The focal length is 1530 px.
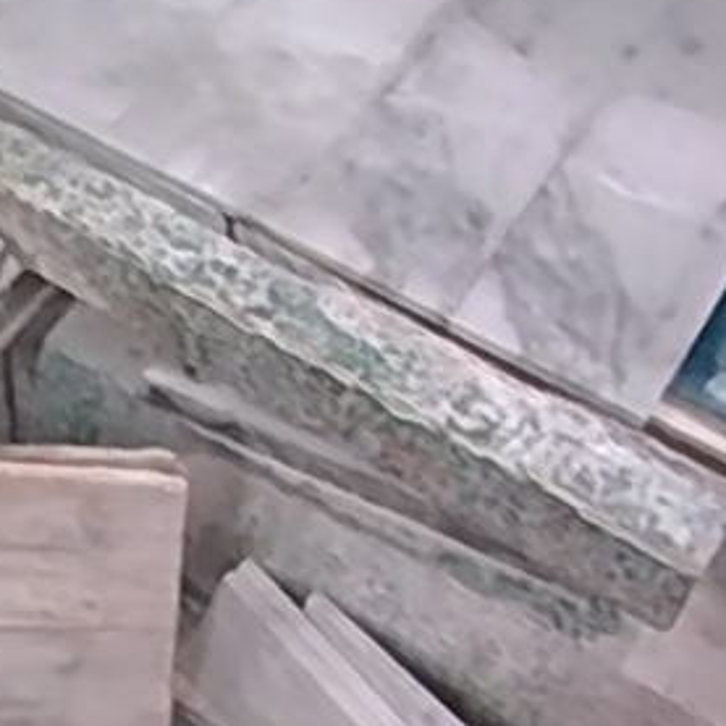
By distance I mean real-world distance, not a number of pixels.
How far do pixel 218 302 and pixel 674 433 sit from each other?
0.221 m

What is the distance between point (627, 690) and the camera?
82.8 centimetres

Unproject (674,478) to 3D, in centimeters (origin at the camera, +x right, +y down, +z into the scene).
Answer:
(13.8, 5.2, 71.0)

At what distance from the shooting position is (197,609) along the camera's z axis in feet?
3.306

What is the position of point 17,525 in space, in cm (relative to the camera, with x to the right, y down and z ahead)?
(-17.5, 8.2, 76.2)

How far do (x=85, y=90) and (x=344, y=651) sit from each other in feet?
1.173

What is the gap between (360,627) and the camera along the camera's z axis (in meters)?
0.910

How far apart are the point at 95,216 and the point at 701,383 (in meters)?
0.303

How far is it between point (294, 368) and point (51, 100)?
0.201 metres

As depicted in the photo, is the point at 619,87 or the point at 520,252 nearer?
the point at 520,252

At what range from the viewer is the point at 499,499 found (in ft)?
2.375

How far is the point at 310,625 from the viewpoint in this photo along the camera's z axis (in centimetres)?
91.7

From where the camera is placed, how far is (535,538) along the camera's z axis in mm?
732

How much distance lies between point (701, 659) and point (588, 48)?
1.097 ft

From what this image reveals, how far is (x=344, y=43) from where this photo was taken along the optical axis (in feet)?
2.775

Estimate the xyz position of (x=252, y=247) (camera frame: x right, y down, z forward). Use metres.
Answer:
(-0.054, -0.057, 0.756)

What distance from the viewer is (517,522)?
729 mm

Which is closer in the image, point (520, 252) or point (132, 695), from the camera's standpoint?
point (520, 252)

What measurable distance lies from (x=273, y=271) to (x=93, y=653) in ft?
0.898

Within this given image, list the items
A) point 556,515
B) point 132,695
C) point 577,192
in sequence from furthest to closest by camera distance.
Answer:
point 132,695 → point 577,192 → point 556,515

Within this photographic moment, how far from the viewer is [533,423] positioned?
28.38 inches

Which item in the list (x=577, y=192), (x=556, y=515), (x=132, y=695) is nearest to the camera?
(x=556, y=515)
